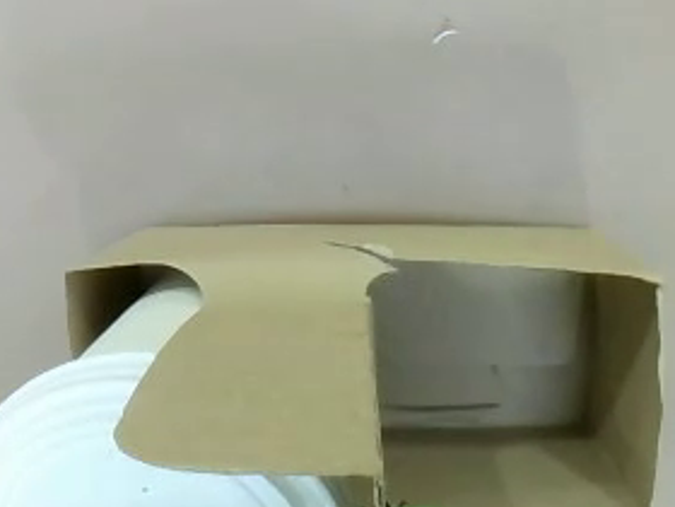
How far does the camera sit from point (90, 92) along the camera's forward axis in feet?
1.078

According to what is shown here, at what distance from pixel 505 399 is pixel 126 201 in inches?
6.64

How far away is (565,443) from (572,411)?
14 mm

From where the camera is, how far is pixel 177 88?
32.8cm

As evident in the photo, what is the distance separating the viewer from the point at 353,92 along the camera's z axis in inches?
12.87

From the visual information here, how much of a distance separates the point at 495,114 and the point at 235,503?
0.203 m

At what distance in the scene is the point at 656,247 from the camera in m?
0.333

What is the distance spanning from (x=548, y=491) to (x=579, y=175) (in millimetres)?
121

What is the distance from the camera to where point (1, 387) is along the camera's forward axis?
1.141 feet

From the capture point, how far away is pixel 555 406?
34.1 cm

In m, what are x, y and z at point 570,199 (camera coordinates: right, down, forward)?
(0.090, -0.022, 0.331)

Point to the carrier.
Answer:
[266, 373]

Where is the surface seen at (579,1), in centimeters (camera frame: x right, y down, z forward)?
(9.2, -9.8, 31.9)

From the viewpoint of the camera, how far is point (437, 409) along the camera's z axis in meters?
0.344

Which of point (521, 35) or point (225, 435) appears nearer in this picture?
point (225, 435)

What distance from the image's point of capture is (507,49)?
0.323m

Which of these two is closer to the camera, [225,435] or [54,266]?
[225,435]

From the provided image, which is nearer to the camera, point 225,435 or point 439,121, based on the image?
point 225,435
